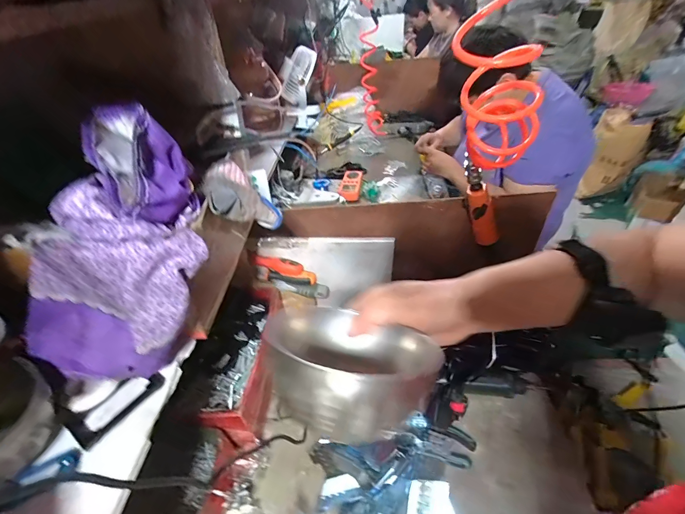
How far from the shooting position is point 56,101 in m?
0.376

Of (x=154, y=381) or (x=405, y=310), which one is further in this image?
(x=154, y=381)

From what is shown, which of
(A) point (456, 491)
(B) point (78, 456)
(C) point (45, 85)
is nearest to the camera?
(B) point (78, 456)

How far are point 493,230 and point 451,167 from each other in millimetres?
530

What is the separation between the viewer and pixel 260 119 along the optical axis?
793mm

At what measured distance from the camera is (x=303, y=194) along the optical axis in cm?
75.0

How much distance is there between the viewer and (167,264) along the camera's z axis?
10.82 inches

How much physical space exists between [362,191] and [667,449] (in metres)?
1.233

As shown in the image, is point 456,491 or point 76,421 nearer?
point 76,421

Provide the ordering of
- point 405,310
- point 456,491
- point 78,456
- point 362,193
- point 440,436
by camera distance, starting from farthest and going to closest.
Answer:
point 362,193 → point 440,436 → point 456,491 → point 78,456 → point 405,310

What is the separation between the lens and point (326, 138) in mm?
1492

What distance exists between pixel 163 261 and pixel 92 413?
0.569 ft

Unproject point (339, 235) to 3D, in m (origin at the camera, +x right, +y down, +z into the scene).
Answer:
(-0.006, -0.040, 0.624)

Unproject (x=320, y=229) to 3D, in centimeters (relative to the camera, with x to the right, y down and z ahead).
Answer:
(-4.1, -5.1, 61.8)

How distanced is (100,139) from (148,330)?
181 millimetres

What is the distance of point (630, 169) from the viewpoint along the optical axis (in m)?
2.089

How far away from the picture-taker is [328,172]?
122.2cm

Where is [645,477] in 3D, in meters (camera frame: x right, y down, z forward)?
(0.907, 0.659, 1.002)

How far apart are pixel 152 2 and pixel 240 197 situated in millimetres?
222

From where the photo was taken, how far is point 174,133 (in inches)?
17.38

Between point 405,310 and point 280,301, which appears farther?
point 280,301

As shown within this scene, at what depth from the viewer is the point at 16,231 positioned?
0.296m

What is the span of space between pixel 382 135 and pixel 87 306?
1.292 m
